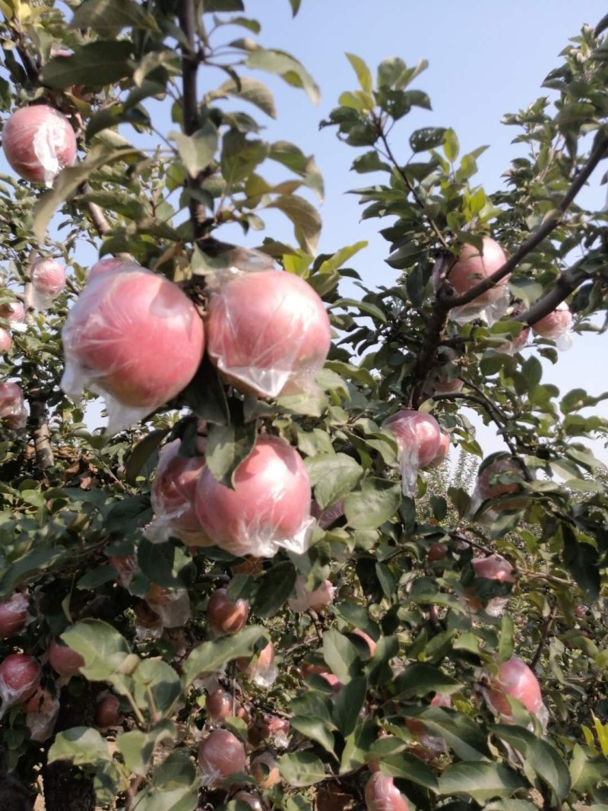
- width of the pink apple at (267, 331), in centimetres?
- I'd estimate 8.4 cm.
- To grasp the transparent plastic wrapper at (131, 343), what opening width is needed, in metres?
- Looks like 0.102 m.
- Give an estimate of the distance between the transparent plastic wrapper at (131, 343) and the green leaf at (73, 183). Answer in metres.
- 0.111 m
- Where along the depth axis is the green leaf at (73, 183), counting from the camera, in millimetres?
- It's 560 mm away.
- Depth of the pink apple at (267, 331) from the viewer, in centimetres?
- 55.3 cm from the camera.
